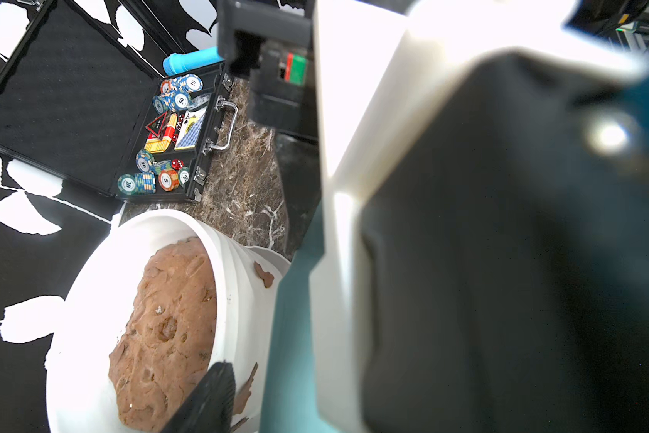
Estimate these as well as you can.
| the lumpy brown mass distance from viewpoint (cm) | 25.5 |
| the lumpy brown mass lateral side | left |
